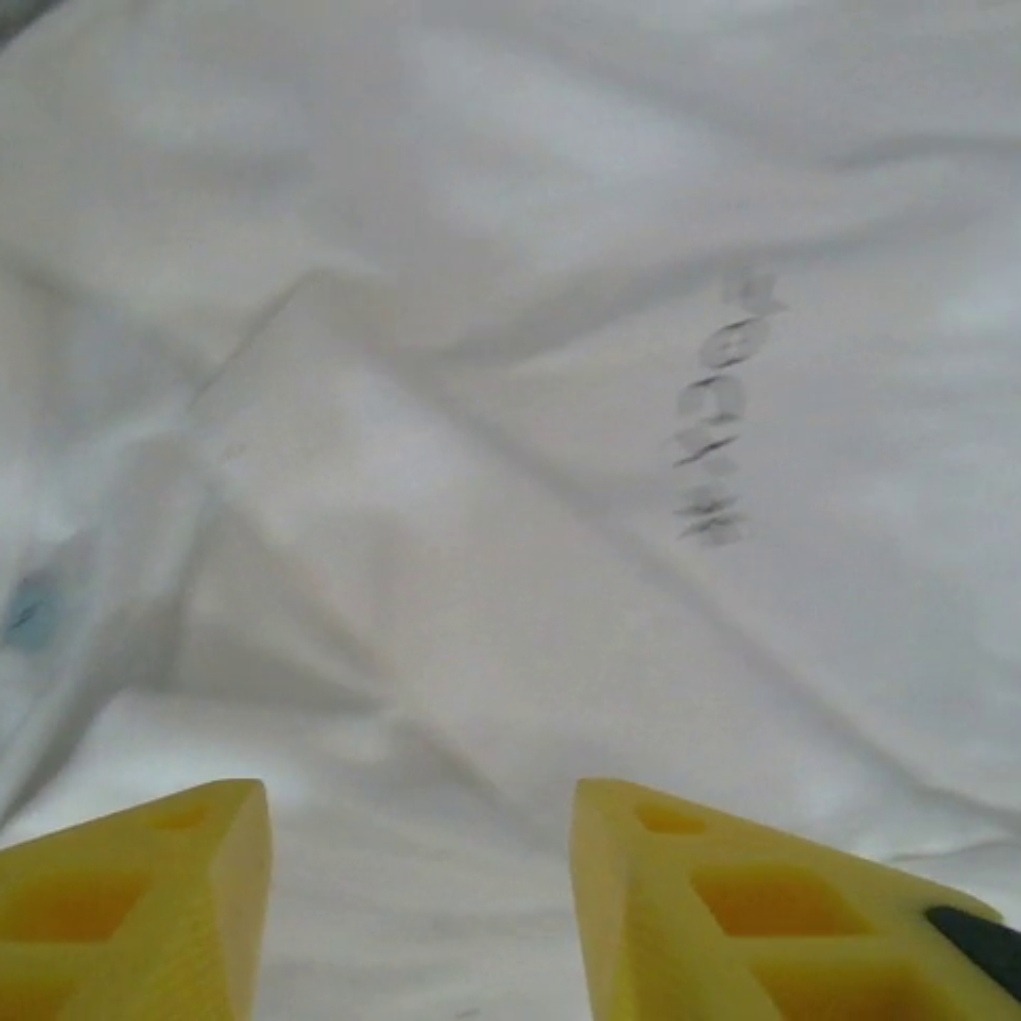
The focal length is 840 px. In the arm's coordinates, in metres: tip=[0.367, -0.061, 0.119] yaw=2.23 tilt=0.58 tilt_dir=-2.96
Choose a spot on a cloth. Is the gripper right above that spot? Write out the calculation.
Cloth: at (420, 415)
Going straight down, the gripper lands at: (288, 687)
Error right in the picture ≈ 0.032 m
Error up in the picture ≈ 0.065 m
Picture right, in the arm's axes = (cos(yaw), sin(yaw)) = (cos(2.23), sin(2.23)) = (-0.612, 0.790)
Picture up, in the arm's axes = (-sin(yaw), cos(yaw)) = (-0.790, -0.612)
Move = error right × picture right + error up × picture up = 0.032 × (-0.612, 0.790) + 0.065 × (-0.790, -0.612) = (-0.071, -0.015) m
New position = tip + move = (0.367, -0.061) + (-0.071, -0.015) = (0.296, -0.076) m
Length of the move = √((-0.071)² + (-0.015)²) = 0.073 m
Lined up (within 0.02 m)? 0.073 ≥ 0.02, so no
